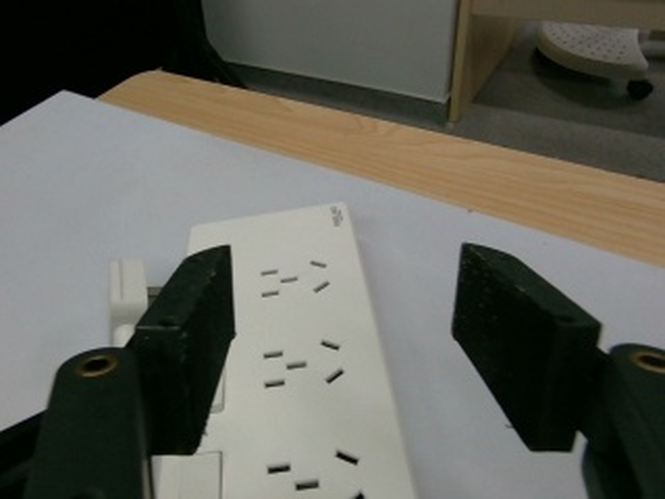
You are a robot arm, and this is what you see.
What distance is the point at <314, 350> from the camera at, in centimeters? ~18.0 centimeters
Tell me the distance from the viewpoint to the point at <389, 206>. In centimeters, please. ~27.1 centimeters
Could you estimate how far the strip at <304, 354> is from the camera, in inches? ~7.1 inches
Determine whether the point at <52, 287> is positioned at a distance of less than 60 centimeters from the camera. yep
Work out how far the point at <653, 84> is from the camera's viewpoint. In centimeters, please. ~146.0 centimeters
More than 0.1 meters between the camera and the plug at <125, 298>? yep
